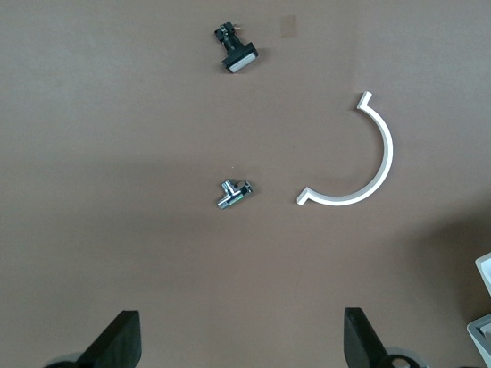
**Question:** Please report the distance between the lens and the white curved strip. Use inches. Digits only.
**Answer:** 20.9

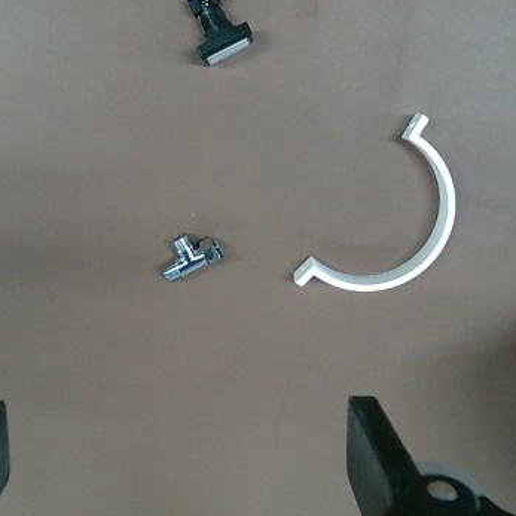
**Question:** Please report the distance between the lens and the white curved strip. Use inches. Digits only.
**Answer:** 21.7

